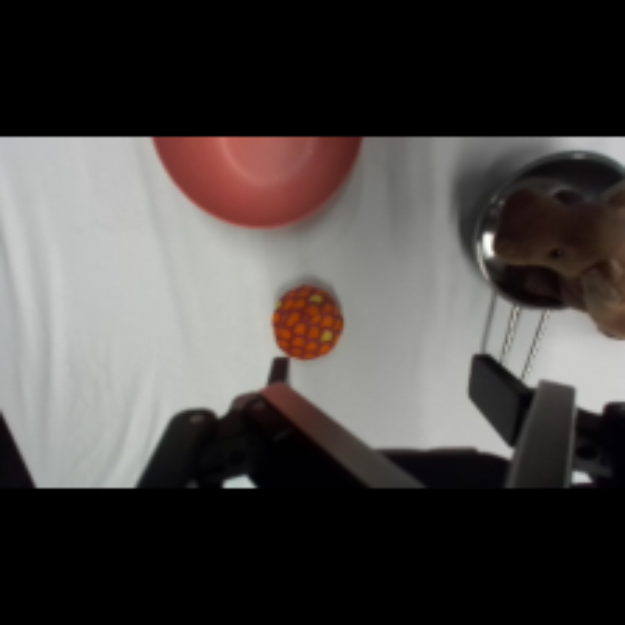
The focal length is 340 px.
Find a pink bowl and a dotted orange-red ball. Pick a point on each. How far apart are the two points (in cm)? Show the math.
Pink bowl: pixel (238, 179), depth ≈ 32.8 cm
Dotted orange-red ball: pixel (308, 322), depth ≈ 32.4 cm
Offset in the image plane ≈ 15.5 cm
Depth offset = 32.8 - 32.4 = 0.4 cm
Straight-line distance = √(offset in the image plane² + depth offset²) = √(15.5² + 0.4²) = 15.5 cm
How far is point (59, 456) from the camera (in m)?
0.462
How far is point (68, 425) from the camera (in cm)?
44.5
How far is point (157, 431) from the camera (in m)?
0.439
